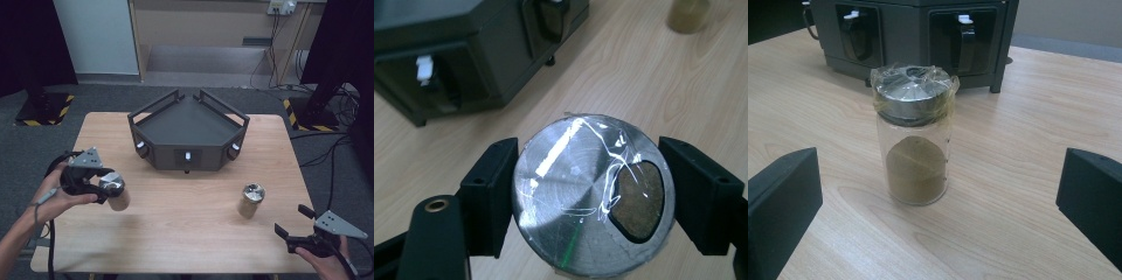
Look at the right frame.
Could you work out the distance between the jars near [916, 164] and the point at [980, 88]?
~26.6 cm
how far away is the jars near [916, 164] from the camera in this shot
~21.0 cm
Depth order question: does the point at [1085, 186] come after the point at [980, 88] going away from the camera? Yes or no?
no
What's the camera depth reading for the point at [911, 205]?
~24.3 cm
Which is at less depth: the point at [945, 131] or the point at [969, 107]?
the point at [945, 131]
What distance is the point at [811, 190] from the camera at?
~8.3 cm
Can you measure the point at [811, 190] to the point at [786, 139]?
~29.1 cm
